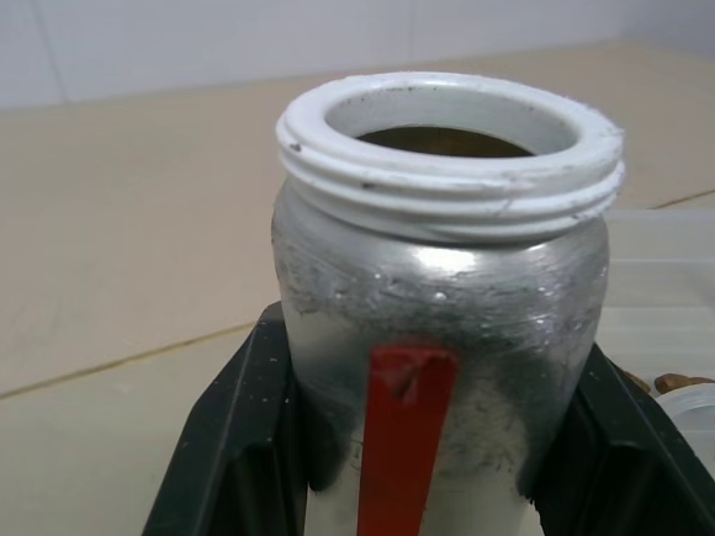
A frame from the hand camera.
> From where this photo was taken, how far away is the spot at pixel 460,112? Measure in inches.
2.7
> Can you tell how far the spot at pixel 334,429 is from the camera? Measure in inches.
2.5
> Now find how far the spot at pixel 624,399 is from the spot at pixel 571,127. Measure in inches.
1.4
